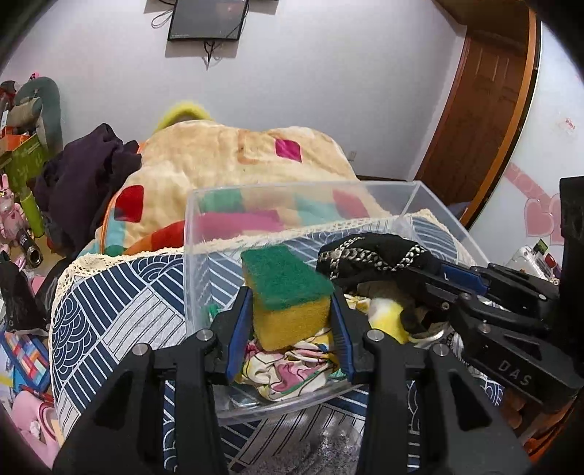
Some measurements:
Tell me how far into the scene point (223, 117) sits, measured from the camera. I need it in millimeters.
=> I'd say 1198 mm.
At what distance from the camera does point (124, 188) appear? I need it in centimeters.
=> Roughly 40.5 cm.
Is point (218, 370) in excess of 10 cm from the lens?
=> no
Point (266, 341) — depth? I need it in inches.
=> About 3.7 in.
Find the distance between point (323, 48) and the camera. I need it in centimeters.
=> 103.9 cm from the camera.
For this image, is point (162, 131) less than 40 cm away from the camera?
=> no
